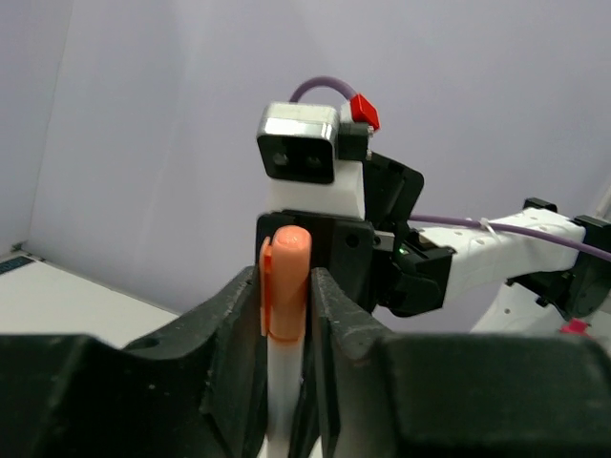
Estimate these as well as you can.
fingertips to the cap @ column 286, row 258 under 4 cm? -> yes
